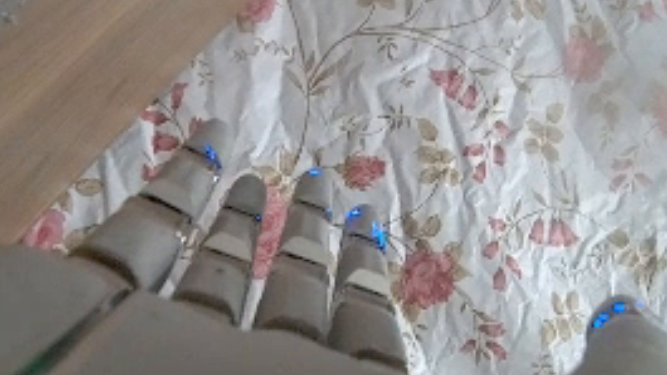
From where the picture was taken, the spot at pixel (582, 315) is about 57.2 centimeters away.
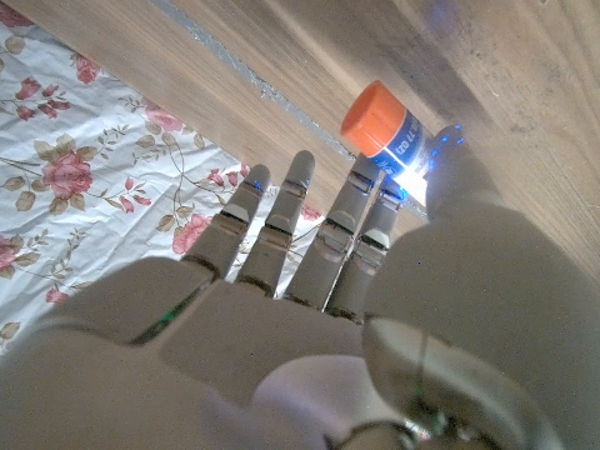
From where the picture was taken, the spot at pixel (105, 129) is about 42.9 centimeters away.
